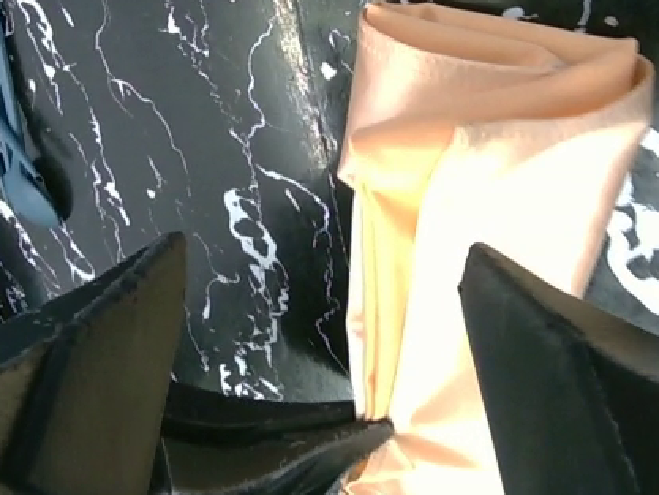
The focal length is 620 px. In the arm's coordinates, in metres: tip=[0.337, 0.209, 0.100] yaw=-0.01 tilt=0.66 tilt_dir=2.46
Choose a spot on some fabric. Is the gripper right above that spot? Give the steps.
Fabric: at (495, 128)
Where the gripper would land: (418, 160)
Gap right in the image ≈ 0.024 m
Gap up in the image ≈ 0.017 m
Image right, in the arm's axes = (cos(yaw), sin(yaw)) = (cos(-0.01), sin(-0.01)) = (1.000, -0.010)
Image up, in the arm's axes = (-sin(yaw), cos(yaw)) = (0.010, 1.000)
Move = gap right · image right + gap up · image up = 0.024 · (1.000, -0.010) + 0.017 · (0.010, 1.000) = (0.024, 0.017) m
Target = tip + move = (0.337, 0.209) + (0.024, 0.017) = (0.361, 0.226) m
Distance to move = √(0.024² + 0.017²) = 0.029 m
Lined up (within 0.02 m)? 0.029 ≥ 0.02, so no
